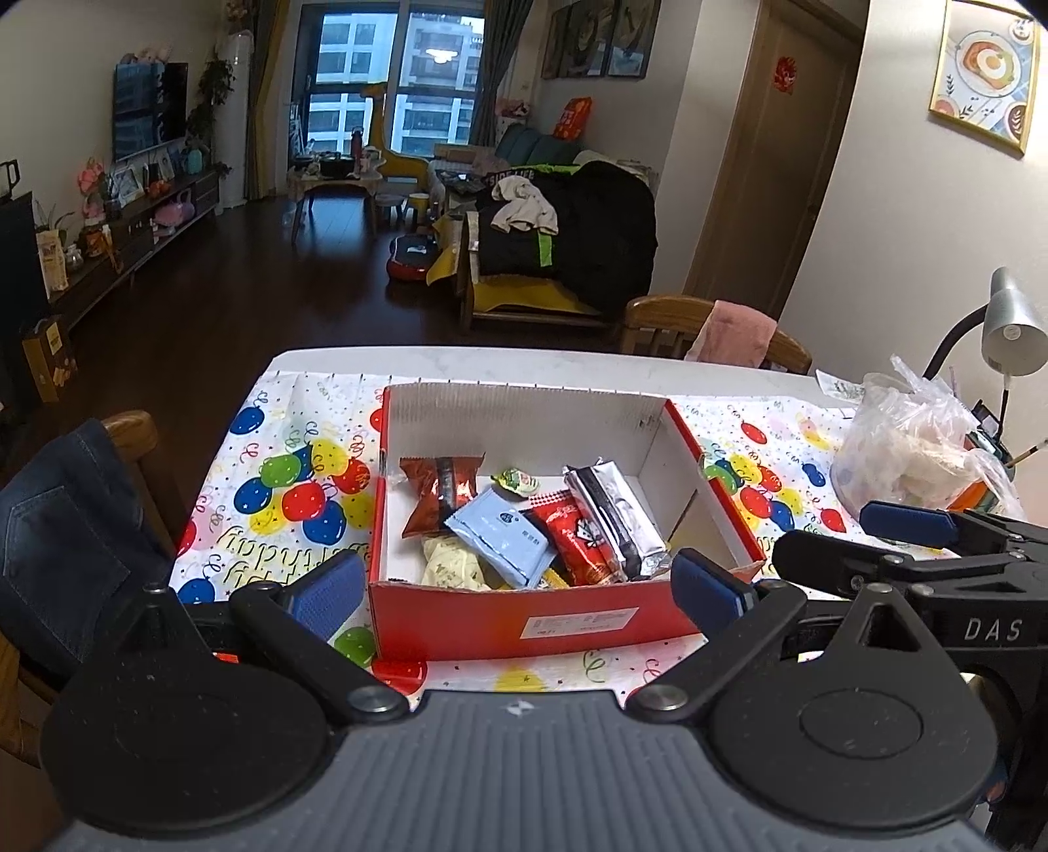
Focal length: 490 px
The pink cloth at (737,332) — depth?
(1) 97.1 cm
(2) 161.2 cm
1
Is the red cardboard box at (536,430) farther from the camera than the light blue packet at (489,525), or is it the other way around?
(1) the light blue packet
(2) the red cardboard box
2
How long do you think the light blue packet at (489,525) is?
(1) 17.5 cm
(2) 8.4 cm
2
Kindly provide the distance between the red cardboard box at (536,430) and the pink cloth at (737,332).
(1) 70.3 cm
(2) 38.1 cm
1
